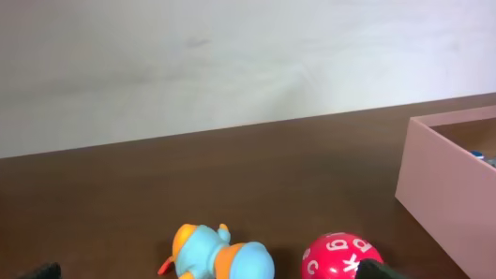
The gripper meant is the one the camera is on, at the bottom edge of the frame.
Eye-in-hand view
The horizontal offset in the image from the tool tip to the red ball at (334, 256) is 9.3 centimeters right.
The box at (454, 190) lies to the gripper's right.
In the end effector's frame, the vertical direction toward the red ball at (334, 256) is down.
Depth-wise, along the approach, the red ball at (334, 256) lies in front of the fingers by 10.9 centimeters.
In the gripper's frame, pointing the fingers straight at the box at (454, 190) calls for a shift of 20.9 centimeters right and 5.9 centimeters down.
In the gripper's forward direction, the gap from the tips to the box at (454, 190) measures 15.6 centimeters.
